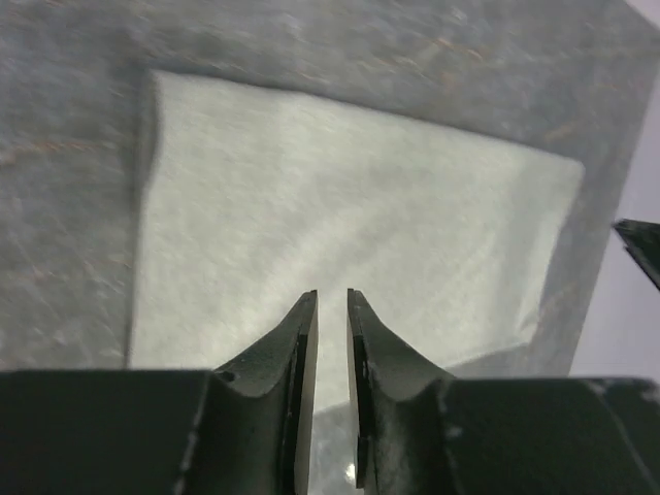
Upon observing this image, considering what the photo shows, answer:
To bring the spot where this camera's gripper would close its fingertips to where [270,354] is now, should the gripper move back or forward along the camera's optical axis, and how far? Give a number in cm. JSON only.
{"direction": "back", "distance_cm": 6.1}

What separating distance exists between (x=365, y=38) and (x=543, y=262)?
0.398 m

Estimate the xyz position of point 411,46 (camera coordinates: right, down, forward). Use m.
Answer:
(0.056, -0.150, 0.297)

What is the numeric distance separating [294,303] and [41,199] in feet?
0.541

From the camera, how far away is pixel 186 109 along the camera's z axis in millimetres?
214

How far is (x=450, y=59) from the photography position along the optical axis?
1.064 feet

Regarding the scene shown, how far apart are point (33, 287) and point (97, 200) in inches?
2.03

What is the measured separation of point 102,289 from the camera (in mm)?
214

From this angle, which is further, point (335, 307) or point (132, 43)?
point (335, 307)

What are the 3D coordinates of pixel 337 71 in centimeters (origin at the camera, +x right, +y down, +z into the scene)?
(0.1, -11.7, 26.4)

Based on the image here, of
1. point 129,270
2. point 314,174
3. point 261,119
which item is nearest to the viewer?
point 129,270

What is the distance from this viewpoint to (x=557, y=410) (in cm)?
3.2

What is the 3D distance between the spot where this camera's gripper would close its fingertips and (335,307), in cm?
17.5

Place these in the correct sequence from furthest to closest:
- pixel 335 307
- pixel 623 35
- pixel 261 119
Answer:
1. pixel 623 35
2. pixel 335 307
3. pixel 261 119

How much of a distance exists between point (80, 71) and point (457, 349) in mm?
420

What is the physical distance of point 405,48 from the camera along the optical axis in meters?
0.294

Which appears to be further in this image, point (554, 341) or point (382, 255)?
point (554, 341)

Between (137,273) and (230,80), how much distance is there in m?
0.119

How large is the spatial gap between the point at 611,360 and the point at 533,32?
1.934 feet

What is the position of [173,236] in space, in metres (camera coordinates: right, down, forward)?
(-0.092, -0.007, 0.229)

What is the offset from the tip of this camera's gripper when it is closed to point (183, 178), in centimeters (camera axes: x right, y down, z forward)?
(-8.3, -5.8, 7.4)

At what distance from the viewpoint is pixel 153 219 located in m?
0.219

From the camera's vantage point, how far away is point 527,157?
0.436 metres

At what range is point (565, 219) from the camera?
0.537 metres

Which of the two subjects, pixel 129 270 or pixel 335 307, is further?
pixel 335 307

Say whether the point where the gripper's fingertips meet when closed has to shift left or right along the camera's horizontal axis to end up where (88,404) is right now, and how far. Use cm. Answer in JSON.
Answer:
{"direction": "left", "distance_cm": 1.9}

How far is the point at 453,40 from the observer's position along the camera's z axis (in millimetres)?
320
